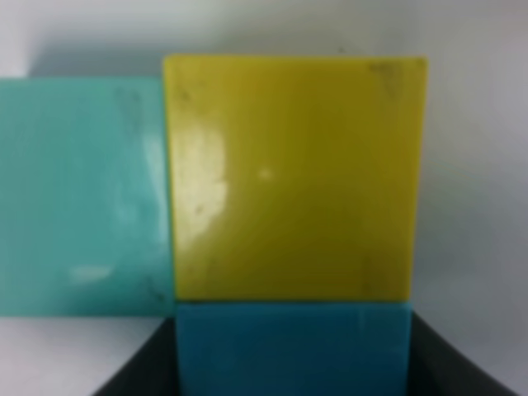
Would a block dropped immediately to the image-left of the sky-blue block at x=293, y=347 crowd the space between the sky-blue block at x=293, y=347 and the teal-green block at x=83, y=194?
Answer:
Yes
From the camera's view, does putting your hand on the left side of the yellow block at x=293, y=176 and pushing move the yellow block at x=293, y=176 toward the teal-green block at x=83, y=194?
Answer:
No
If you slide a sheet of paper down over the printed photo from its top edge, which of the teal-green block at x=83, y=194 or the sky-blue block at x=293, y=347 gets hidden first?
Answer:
The teal-green block
